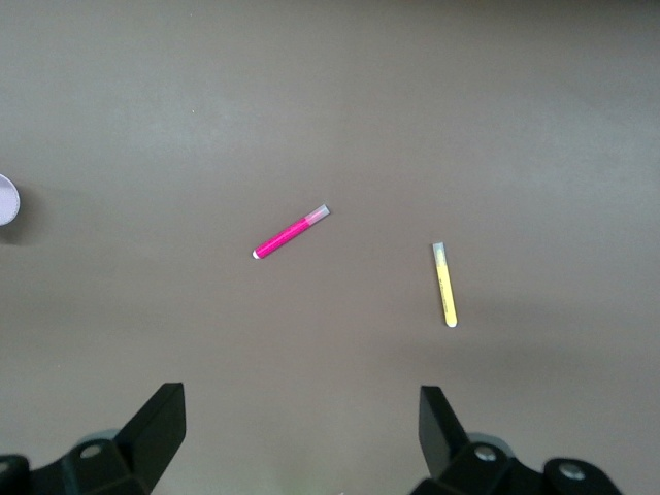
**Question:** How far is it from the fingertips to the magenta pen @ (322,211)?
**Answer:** approx 17.6 inches

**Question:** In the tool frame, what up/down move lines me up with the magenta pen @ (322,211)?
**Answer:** 2.5 inches up

